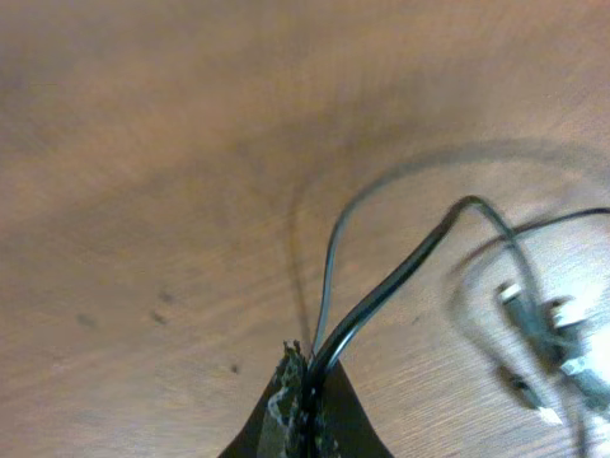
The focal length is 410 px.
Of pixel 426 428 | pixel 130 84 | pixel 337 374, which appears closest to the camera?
pixel 337 374

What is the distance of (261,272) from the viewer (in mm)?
209

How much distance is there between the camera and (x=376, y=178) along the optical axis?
0.681 feet

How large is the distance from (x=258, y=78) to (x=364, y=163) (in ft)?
0.217

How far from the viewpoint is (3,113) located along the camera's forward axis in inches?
7.80

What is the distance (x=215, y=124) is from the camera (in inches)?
7.96

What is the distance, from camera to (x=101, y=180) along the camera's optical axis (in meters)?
0.202

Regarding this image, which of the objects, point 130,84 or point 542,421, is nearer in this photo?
point 130,84

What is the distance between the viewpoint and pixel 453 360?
0.217 metres

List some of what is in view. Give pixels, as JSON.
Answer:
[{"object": "cables", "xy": [384, 283]}]

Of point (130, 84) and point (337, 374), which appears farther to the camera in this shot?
point (130, 84)

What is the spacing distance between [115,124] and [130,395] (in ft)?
0.444

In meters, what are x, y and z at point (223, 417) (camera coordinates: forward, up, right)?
(0.215, -0.098, -0.042)

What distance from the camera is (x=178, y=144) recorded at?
0.202 m

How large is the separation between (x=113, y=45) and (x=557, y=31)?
22.0cm

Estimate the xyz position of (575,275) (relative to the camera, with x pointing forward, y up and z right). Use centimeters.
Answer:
(21.6, -2.5, 14.6)

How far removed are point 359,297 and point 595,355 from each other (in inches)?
5.41

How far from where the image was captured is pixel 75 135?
200mm
